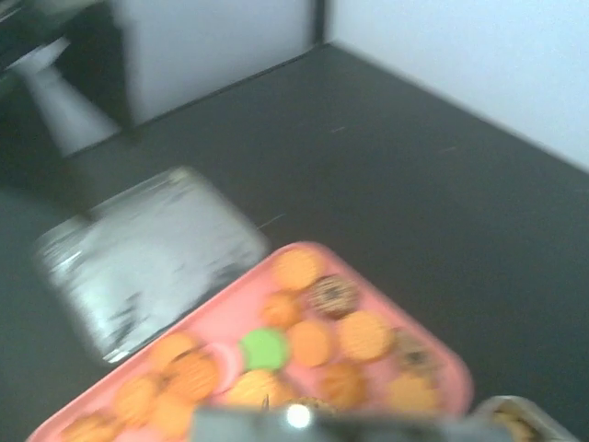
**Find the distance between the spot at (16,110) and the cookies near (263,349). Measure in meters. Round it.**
0.25 meters

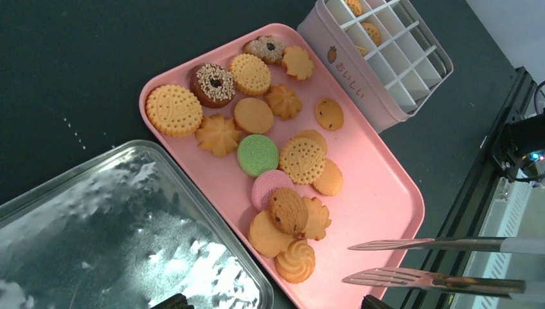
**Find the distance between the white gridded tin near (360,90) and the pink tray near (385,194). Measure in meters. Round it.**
0.13 meters

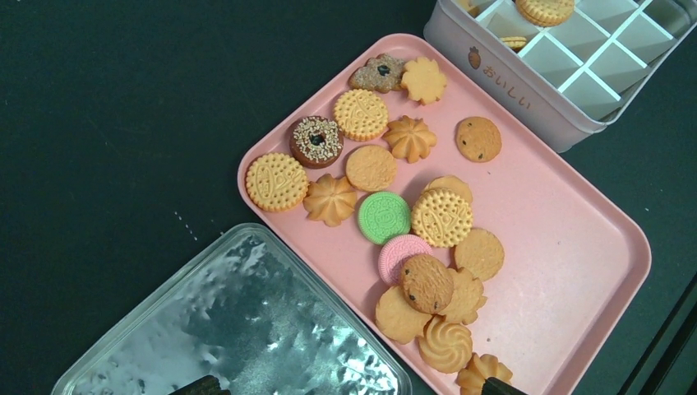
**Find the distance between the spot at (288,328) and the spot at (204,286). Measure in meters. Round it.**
0.07 meters

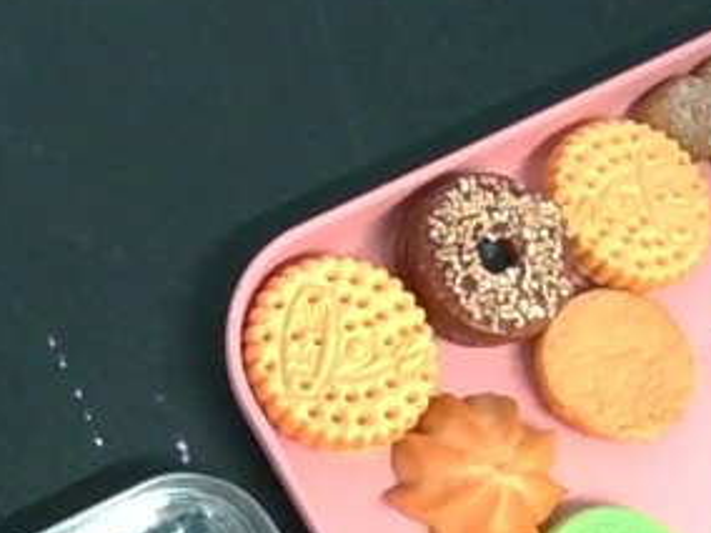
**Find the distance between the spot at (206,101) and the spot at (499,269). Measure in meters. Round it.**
0.09 meters

